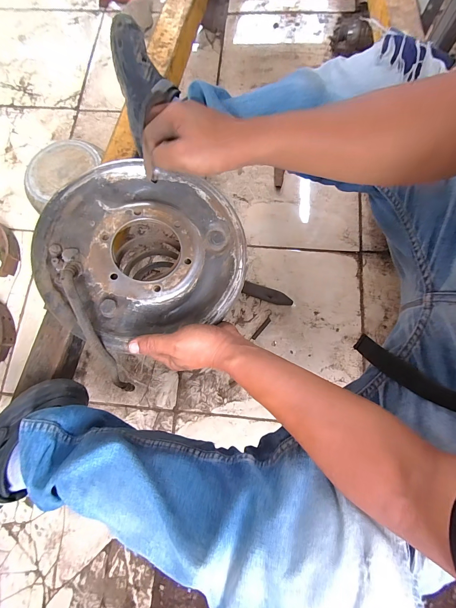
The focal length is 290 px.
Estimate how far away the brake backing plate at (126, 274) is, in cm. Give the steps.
Edge pixels: (56, 319), (221, 192)
Physical span ≈ 27.3 cm
Span in the image = √((221 - 56)² + (319 - 192)²) = 208 px
Distance = focal length · physical span / span in the image = 290 · 27.3 / 208 = 38.1 cm
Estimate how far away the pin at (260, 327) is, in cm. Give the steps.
Edge pixels: (270, 317), (251, 339)
Physical span ≈ 6.8 cm
Span in the image = √((270 - 251)² + (339 - 317)²) = 29 px
Distance = focal length · physical span / span in the image = 290 · 6.8 / 29 = 68.0 cm
